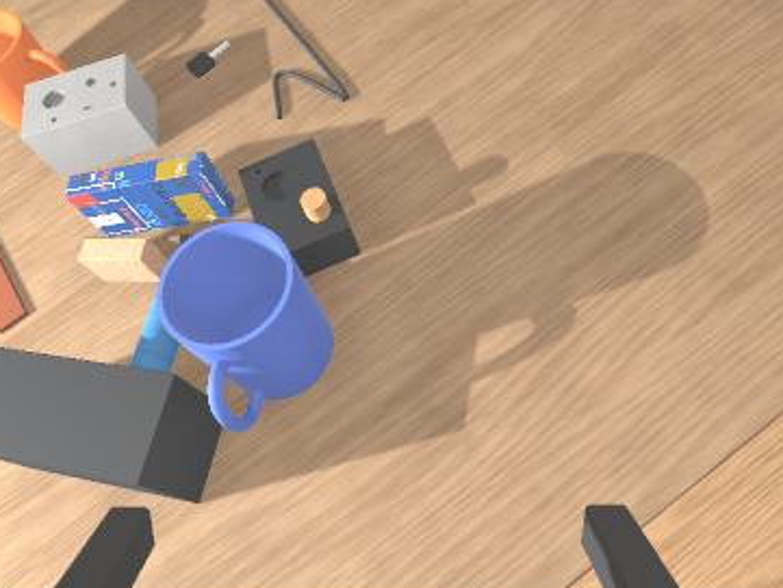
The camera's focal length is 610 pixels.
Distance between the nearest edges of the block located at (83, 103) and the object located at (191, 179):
68 mm
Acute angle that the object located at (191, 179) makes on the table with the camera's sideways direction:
4°
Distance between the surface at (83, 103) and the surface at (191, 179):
156 mm
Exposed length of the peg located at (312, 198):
17 mm
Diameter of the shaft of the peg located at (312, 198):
19 mm
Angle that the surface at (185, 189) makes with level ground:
90°
